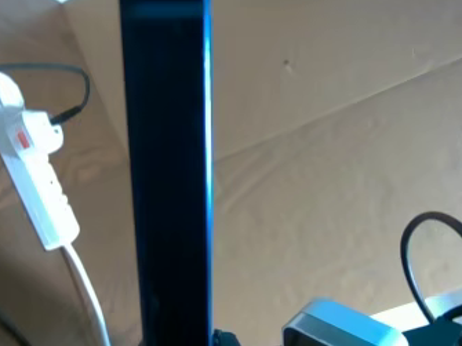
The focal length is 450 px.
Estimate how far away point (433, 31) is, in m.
0.810
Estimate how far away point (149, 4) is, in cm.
4.8
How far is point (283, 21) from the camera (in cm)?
85.3
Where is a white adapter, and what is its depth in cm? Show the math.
Location: (28, 139)
Edges: (7, 167), (62, 142)
Size in pixels = √((62 - 7)² + (167 - 142)²) = 60 px
Real size ≈ 6.6 cm
Depth = focal length · real size / size in pixels = 450 · 6.6 / 60 = 49.5 cm
